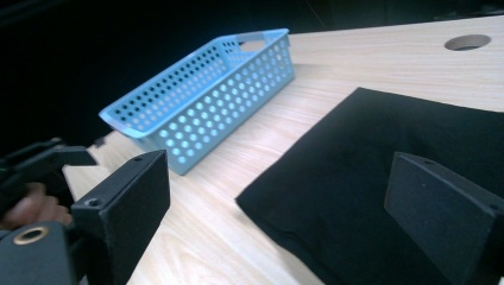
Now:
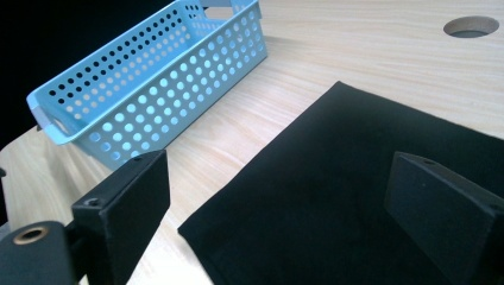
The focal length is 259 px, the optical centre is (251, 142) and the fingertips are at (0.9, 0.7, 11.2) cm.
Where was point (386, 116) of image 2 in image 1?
[402, 107]
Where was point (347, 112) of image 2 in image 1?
[368, 107]
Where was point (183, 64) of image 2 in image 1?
[223, 85]
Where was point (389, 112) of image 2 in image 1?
[403, 103]
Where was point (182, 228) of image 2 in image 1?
[238, 197]
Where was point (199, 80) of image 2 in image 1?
[237, 96]
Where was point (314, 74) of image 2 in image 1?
[336, 86]
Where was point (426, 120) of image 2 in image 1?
[435, 106]
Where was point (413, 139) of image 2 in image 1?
[426, 120]
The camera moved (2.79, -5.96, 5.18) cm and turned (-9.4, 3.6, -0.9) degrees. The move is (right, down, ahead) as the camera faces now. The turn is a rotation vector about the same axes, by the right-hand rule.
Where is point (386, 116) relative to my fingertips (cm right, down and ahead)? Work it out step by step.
Same point in image 1: (402, 107)
Lens distortion: small
With the camera's turn undone = (402, 107) rotated by (9.4, -3.6, 0.9) degrees = (387, 67)
Shift in y = 67 − 116 = -49 px
Pixels from centre = 67 − 142 = -75 px
Depth = (focal length × move down − pixels from centre × move ahead) / shift = (259 × (-5.96) − (-75) × 5.18) / (-49) = (-1543.64 − (-388.5)) / (-49) = -1155.14 / (-49) = 23.6 cm
Right of the camera = (x − centre x) × depth / focal length = (386 − 251) × 23.6 / 259 = 12.3 cm
Down from the camera = (y − centre y) × depth / focal length = (116 − 142) × 23.6 / 259 = -2.4 cm
Offset = (right, down, depth) − fingertips = (12.3, -2.4, 23.6) − (0.9, 0.7, 11.2) = (11.4, -3.1, 12.4) cm
Between the fingers? no
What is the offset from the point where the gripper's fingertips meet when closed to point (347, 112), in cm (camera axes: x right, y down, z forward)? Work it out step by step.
Same point in image 1: (368, 107)
Lens distortion: small
With the camera's turn undone = (368, 107) rotated by (9.4, -3.6, 0.9) degrees = (354, 66)
Shift in y = 66 − 112 = -46 px
Pixels from centre = 66 − 142 = -76 px
Depth = (focal length × move down − pixels from centre × move ahead) / shift = (259 × (-5.96) − (-76) × 5.18) / (-46) = (-1543.64 − (-393.68)) / (-46) = -1149.96 / (-46) = 25.0 cm
Right of the camera = (x − centre x) × depth / focal length = (347 − 251) × 25.0 / 259 = 9.3 cm
Down from the camera = (y − centre y) × depth / focal length = (112 − 142) × 25.0 / 259 = -2.9 cm
Offset = (right, down, depth) − fingertips = (9.3, -2.9, 25.0) − (0.9, 0.7, 11.2) = (8.4, -3.6, 13.8) cm
Between the fingers? no
